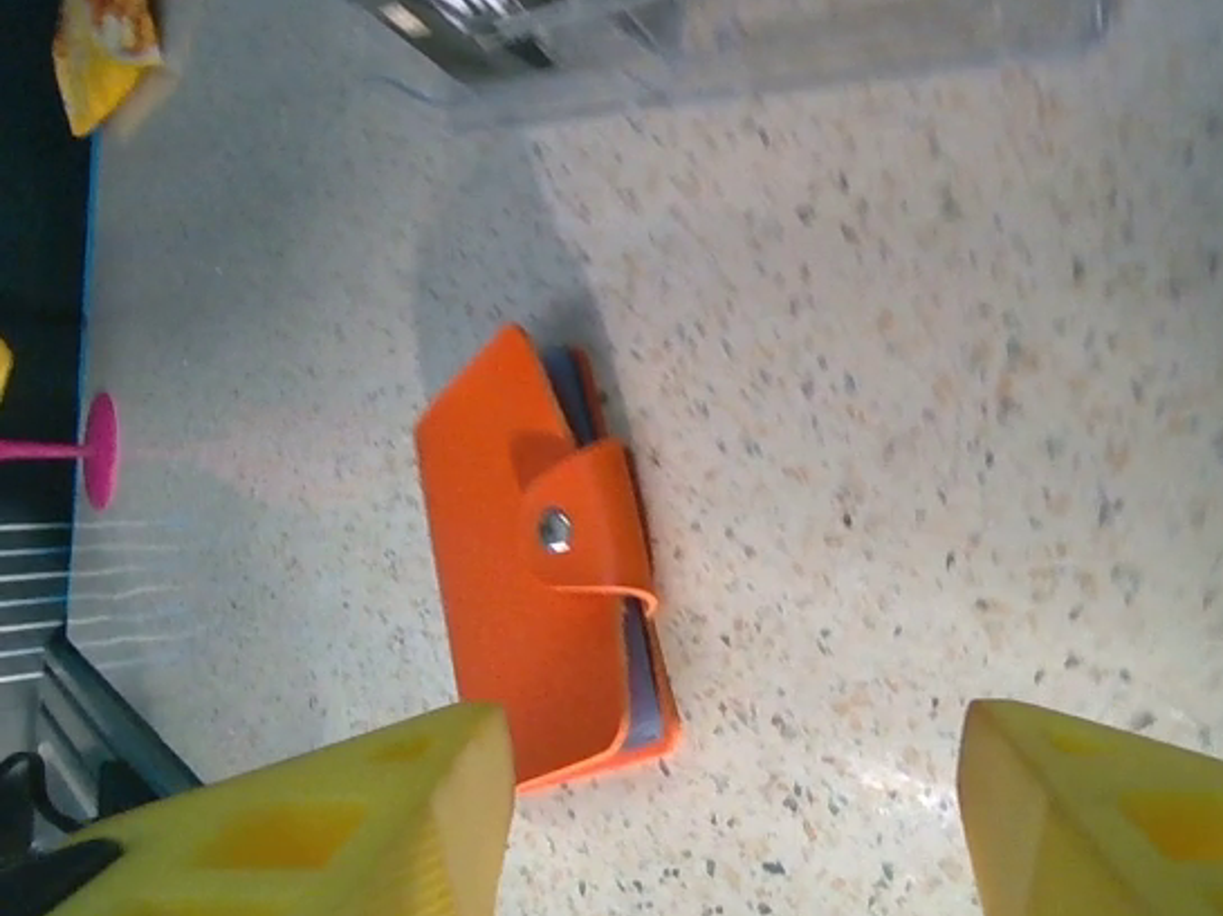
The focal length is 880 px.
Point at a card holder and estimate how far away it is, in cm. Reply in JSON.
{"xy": [539, 591], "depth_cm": 20.5}
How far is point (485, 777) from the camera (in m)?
0.09
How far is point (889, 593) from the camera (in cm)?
15.9
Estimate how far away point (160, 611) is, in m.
0.46
